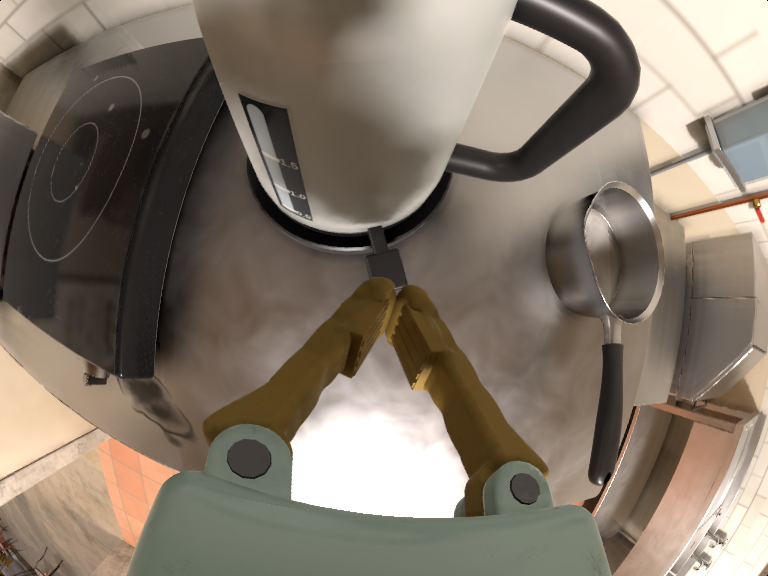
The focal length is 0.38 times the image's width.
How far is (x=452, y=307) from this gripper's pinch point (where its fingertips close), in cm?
12.8

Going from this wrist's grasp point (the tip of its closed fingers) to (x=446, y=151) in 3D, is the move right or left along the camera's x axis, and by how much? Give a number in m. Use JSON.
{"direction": "right", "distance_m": 0.031}

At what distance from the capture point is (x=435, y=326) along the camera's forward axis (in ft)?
0.36

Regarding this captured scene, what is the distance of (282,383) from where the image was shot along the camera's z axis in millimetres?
70

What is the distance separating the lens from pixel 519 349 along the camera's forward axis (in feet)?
0.84

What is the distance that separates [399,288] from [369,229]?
0.05 m

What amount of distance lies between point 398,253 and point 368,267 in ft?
0.08

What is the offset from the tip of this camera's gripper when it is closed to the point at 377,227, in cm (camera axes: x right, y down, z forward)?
(-0.8, -5.2, 6.8)

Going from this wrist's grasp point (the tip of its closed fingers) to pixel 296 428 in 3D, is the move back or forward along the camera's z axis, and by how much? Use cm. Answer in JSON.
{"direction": "back", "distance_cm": 6.4}

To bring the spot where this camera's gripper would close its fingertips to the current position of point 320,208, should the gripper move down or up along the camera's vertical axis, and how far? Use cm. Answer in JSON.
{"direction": "up", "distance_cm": 5.6}

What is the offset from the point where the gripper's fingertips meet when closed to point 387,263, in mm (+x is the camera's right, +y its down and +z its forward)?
(-1, -26, 68)

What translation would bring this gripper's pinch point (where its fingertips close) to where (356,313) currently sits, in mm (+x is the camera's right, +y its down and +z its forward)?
(-13, 1, -31)

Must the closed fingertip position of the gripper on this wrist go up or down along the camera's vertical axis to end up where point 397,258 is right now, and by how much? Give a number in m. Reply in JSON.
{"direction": "up", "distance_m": 0.030}

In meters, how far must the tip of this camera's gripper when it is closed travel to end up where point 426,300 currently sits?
0.02

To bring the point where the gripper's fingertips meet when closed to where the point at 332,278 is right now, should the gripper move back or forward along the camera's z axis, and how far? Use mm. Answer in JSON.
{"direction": "forward", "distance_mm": 104}

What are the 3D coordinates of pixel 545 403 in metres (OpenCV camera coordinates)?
(0.173, 0.124, 0.259)

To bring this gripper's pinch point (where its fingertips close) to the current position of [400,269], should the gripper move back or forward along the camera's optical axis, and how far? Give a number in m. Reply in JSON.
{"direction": "forward", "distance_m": 0.069}

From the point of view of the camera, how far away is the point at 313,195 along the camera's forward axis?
0.15 metres

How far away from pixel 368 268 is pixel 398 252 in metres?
0.02

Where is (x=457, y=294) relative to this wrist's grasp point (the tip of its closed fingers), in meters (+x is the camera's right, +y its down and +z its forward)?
(0.062, -0.003, 0.115)
